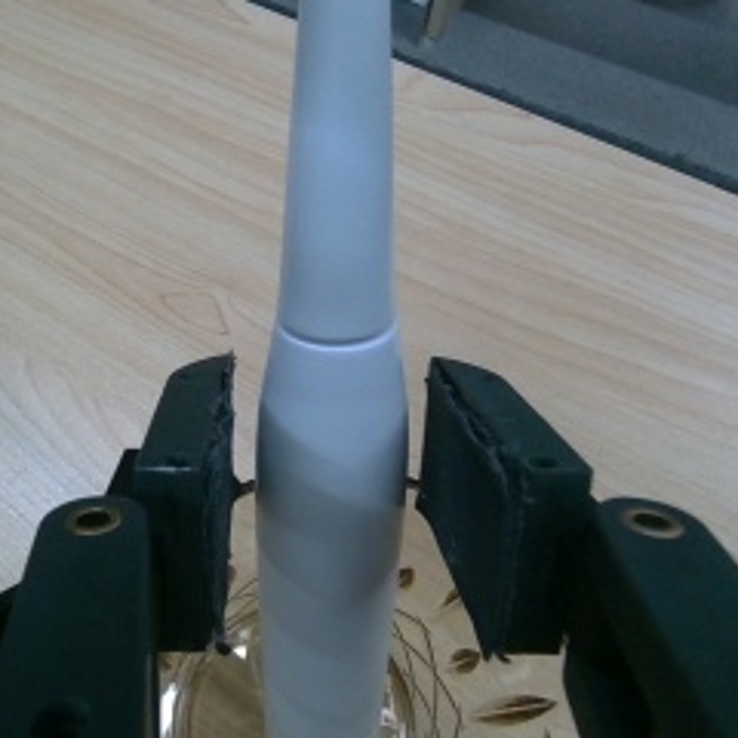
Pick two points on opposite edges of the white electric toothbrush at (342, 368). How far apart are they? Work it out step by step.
Physical size ~ 1.7 cm
Endpoints: (268, 365), (400, 372)
Apparent size = sqrt((400 - 268)**2 + (372 - 365)**2) = 132 px
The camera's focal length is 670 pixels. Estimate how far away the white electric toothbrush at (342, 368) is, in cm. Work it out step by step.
Distance = focal length * physical size / apparent size = 670 * 1.7 / 132 = 8.6 cm
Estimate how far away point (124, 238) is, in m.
0.275
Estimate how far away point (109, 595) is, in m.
0.059
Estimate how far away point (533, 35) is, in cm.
133.9
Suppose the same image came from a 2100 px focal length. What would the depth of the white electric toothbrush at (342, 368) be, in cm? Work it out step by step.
Distance = focal length * physical size / apparent size = 2100 * 1.7 / 132 = 27.0 cm
